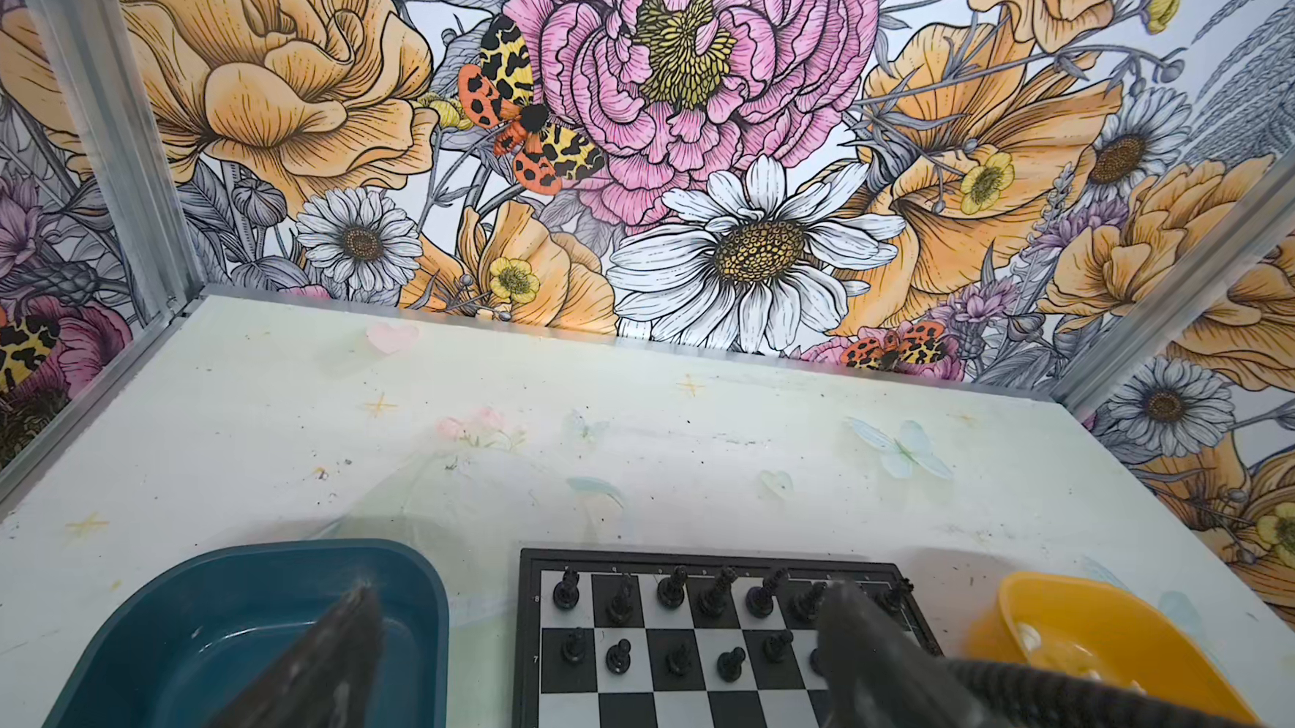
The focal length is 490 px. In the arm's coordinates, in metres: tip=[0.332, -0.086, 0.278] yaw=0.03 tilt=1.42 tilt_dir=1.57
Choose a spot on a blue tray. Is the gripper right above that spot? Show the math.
Blue tray: pixel (146, 642)
Spot straight below the gripper: below the image
Error right in the image ≈ -0.196 m
Error up in the image ≈ 0.079 m
Image right, in the arm's axes = (cos(yaw), sin(yaw)) = (cos(0.03), sin(0.03)) = (1.000, 0.030)
Image up, in the arm's axes = (-sin(yaw), cos(yaw)) = (-0.030, 1.000)
Move = error right × image right + error up × image up = -0.196 × (1.000, 0.030) + 0.079 × (-0.030, 1.000) = (-0.198, 0.073) m
Goal = tip + move = (0.332, -0.086) + (-0.198, 0.073) = (0.134, -0.013) m
Length of the move = √((-0.198)² + 0.073²) = 0.211 m
Lined up (within 0.02 m)? 0.211 ≥ 0.02, so no
